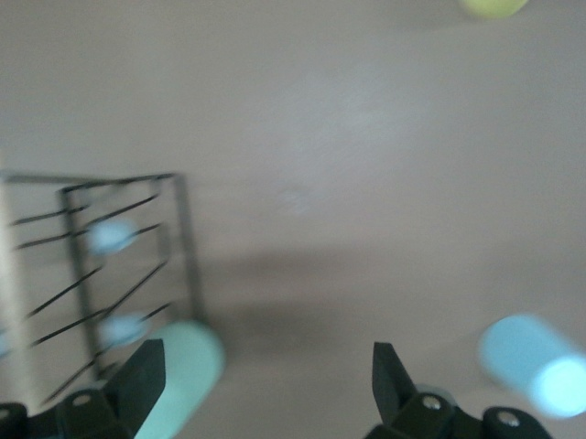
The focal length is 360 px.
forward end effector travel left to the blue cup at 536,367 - 14.4 centimetres
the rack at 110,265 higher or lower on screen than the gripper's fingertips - higher
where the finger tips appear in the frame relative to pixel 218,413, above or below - above
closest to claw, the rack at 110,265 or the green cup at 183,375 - the green cup
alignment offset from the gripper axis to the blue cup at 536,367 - 23.1 centimetres to the right, 9.1 centimetres down
